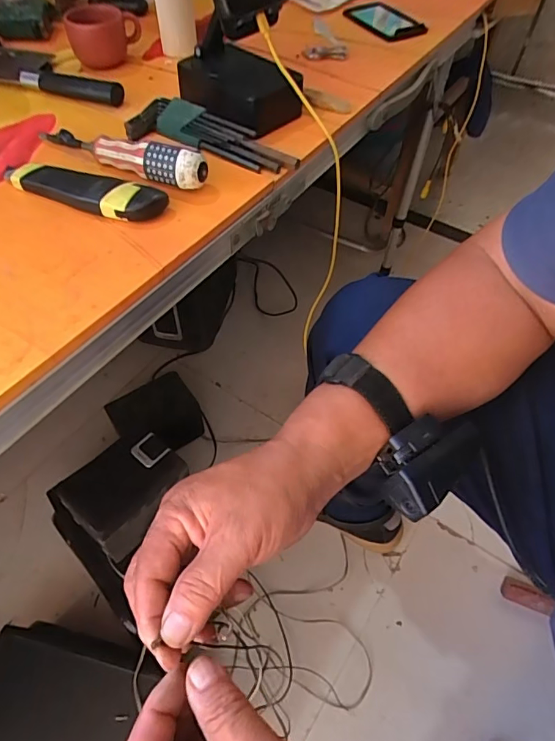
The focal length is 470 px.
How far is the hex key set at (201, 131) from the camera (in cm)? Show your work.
Opposite edges: (128, 119), (299, 163)
Real span across the view ≈ 17.2 cm
Span in the image = √((299 − 128)² + (163 − 119)²) = 177 px
Distance from the camera = focal length × real span / span in the image = 470 × 17.2 / 177 = 45.7 cm
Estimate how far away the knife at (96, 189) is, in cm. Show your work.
Opposite edges: (4, 175), (165, 211)
Real span across the view ≈ 14.1 cm
Span in the image = √((165 − 4)² + (211 − 175)²) = 165 px
Distance from the camera = focal length × real span / span in the image = 470 × 14.1 / 165 = 40.2 cm
